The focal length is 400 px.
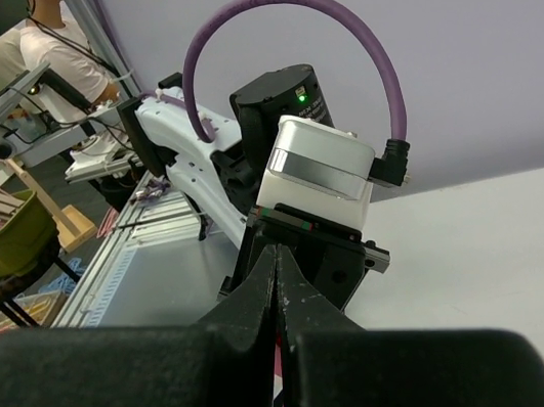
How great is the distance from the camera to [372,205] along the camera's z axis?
74.8 cm

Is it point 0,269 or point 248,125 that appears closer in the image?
point 248,125

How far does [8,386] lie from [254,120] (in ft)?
0.77

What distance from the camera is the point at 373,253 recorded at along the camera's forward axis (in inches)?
8.38

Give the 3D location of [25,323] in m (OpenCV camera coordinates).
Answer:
(-0.901, 0.440, 1.472)

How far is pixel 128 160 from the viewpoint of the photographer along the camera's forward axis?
1.28 m

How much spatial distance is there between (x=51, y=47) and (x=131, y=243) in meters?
0.79

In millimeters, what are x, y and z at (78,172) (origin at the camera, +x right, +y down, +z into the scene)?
(-637, -103, 1327)

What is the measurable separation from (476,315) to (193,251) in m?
0.54

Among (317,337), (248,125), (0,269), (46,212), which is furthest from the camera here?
(46,212)

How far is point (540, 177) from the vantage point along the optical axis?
0.65 meters

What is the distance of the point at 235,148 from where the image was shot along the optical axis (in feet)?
1.19

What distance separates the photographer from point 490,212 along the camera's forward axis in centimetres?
63.2

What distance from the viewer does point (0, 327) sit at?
1.86 metres

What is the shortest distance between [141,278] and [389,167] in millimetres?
734

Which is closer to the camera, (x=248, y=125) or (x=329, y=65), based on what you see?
(x=248, y=125)

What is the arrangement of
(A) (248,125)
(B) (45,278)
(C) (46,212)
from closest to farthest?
(A) (248,125) → (C) (46,212) → (B) (45,278)

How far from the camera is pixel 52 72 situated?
120.2 centimetres

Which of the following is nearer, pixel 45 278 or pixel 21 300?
pixel 21 300

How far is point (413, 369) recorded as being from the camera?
3.3 centimetres

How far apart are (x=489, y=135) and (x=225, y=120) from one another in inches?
20.89

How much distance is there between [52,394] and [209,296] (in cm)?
70.1

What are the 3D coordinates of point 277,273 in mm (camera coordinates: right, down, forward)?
(2, 20, 116)
